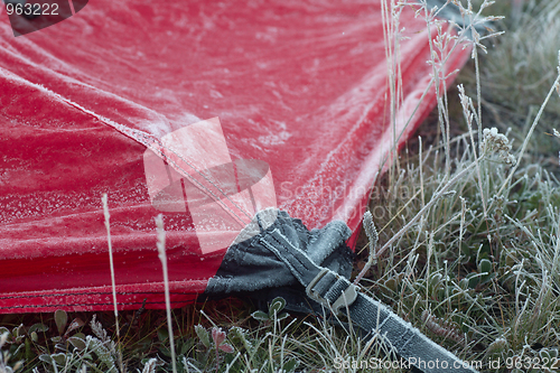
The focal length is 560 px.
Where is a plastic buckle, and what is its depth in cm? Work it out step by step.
Pixel: (339, 300)
Edges: (308, 285), (353, 300)
Size in the image = √((353 − 308)² + (300 − 285)²) = 47 px
True size ≈ 3.7 cm
Distance = focal length × true size / size in the image = 560 × 3.7 / 47 = 44.1 cm
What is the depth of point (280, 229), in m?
0.46
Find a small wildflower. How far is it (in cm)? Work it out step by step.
Pixel: (497, 145)
Edges: (483, 131), (514, 164)
Size in the image = √((514 − 483)² + (164 − 131)²) = 45 px
True size ≈ 3.2 cm
Distance = focal length × true size / size in the image = 560 × 3.2 / 45 = 39.8 cm
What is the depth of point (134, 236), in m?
0.44
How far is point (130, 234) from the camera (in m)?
0.44
